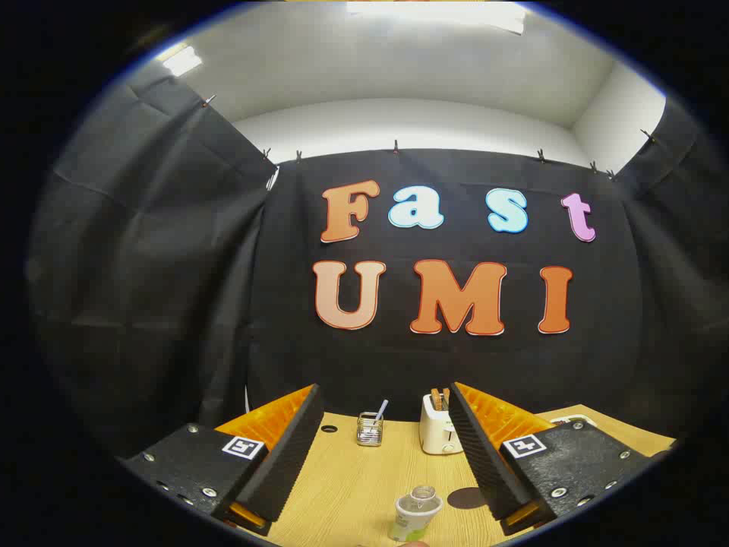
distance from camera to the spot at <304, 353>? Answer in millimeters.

I'd say 886 millimeters.

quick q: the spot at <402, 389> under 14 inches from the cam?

no

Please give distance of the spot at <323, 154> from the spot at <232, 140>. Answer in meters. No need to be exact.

It comes to 0.57 meters.

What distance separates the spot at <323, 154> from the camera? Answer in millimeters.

Estimated at 1314 millimeters.

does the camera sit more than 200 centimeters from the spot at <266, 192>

no

